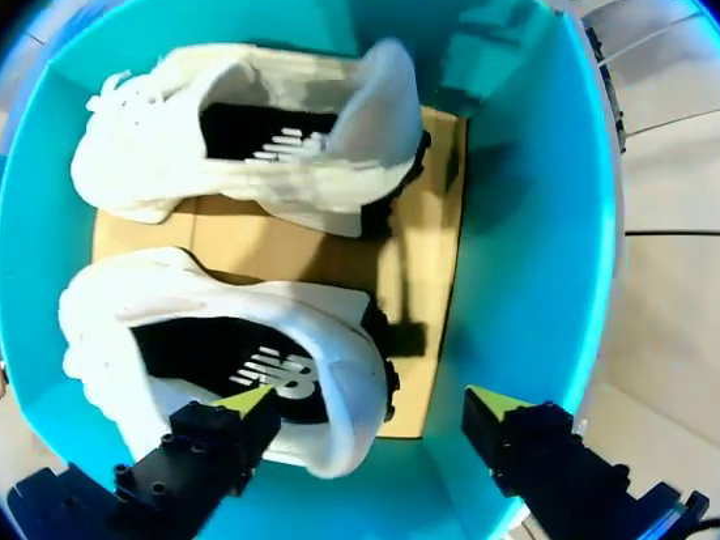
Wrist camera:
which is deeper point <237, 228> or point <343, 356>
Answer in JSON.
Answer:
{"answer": "point <237, 228>"}
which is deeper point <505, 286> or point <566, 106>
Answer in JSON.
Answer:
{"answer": "point <505, 286>"}
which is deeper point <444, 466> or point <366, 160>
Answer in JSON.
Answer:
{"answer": "point <444, 466>"}
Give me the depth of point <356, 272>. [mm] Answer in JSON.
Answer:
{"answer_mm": 200}
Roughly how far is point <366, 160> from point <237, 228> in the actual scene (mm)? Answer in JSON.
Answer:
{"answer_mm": 133}
